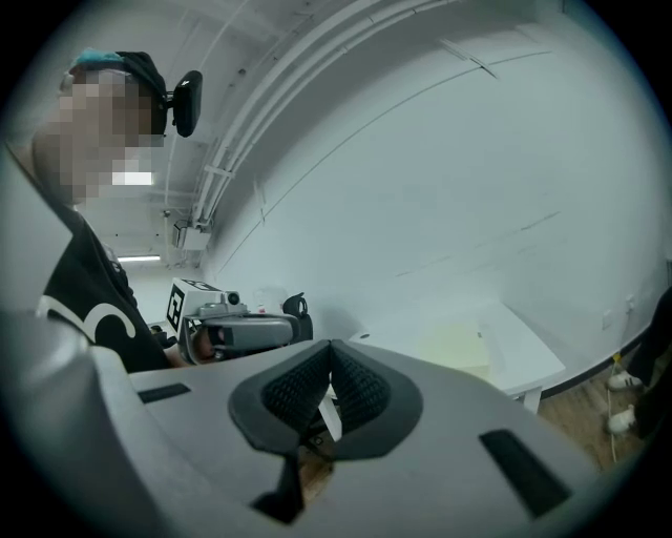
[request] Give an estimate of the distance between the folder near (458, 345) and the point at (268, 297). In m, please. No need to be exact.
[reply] About 1.48 meters apart.
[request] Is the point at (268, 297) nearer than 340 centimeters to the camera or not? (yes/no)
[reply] yes
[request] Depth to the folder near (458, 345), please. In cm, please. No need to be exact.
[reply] 48 centimeters, roughly.
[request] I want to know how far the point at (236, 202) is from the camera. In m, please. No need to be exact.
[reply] The depth is 2.27 meters.
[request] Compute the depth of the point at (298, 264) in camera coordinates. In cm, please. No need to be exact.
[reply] 144 centimeters or so.
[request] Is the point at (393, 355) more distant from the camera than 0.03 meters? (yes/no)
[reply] yes
